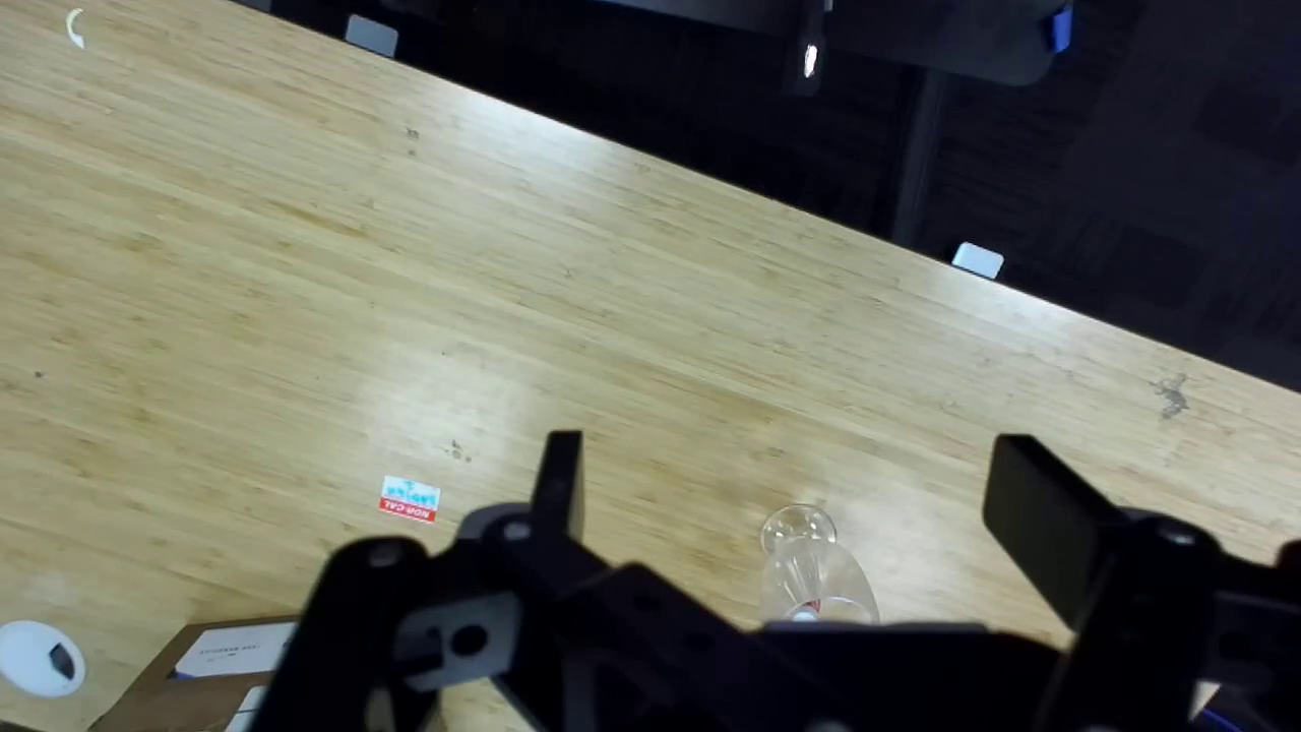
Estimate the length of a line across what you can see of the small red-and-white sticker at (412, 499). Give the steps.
Real size: about 5.1 cm
Edge pixels: (381, 492), (437, 505)
Apparent size = sqrt((437 - 381)^2 + (505 - 492)^2) = 57 px
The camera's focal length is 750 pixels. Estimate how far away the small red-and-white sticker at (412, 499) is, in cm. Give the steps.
Distance = focal length * real size / apparent size = 750 * 5.1 / 57 = 67.1 cm
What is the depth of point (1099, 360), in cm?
59.8
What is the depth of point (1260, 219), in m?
1.286
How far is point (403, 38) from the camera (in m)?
1.256
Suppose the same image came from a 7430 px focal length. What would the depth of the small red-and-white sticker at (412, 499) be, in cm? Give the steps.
Distance = focal length * real size / apparent size = 7430 * 5.1 / 57 = 664.8 cm
